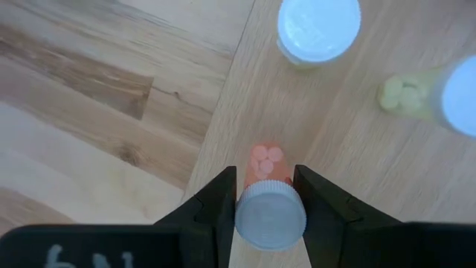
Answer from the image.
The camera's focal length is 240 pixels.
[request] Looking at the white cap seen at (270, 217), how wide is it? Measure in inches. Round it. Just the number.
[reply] 1
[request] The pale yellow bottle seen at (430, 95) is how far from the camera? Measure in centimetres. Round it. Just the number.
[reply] 8
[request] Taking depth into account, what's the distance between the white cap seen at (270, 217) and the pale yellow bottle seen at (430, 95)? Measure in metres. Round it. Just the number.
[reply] 0.07
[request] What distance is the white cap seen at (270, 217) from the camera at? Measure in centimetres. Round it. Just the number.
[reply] 9
